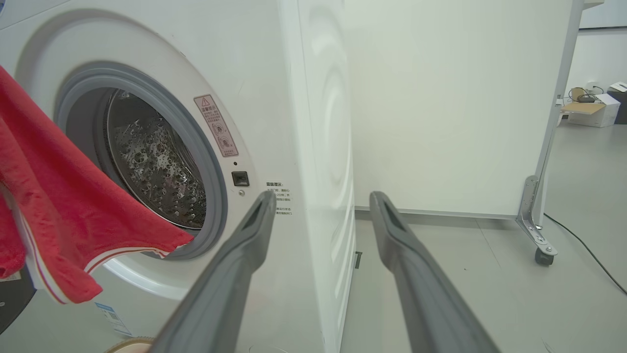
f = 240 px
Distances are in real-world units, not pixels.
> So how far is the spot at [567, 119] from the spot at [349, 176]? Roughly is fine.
108 inches.
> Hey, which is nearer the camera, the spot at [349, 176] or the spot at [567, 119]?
The spot at [349, 176].
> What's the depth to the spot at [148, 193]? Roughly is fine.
21 inches.
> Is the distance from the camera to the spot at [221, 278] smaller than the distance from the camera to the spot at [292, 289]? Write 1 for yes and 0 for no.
1
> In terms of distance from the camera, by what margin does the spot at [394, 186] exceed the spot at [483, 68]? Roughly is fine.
9 inches.
